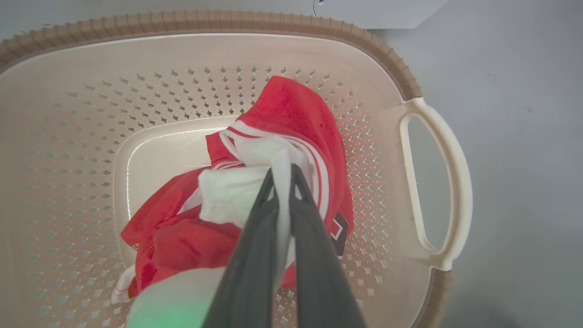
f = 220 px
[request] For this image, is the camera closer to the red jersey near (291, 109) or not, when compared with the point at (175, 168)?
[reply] yes
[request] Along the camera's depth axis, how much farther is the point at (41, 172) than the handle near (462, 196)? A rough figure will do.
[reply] approx. 0.03 m
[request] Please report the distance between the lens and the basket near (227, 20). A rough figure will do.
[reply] approx. 0.14 m
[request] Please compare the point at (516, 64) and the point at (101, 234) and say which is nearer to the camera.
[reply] the point at (101, 234)
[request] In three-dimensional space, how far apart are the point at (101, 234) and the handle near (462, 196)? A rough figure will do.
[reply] approx. 0.31 m
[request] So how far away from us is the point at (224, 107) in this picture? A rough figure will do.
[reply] approx. 0.25 m
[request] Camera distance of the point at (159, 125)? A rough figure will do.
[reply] approx. 0.26 m
